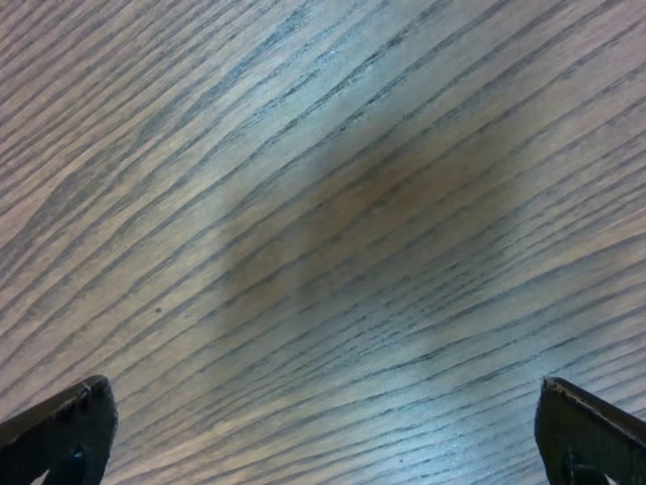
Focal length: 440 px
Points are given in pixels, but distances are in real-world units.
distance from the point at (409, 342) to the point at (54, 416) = 12.3 centimetres
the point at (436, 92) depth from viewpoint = 14.6 centimetres
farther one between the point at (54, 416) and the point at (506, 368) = the point at (506, 368)
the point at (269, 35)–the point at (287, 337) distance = 11.1 centimetres
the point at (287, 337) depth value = 17.3 centimetres
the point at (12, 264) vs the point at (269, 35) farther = the point at (12, 264)
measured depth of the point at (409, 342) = 16.8 centimetres
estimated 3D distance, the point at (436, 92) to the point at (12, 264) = 18.1 centimetres
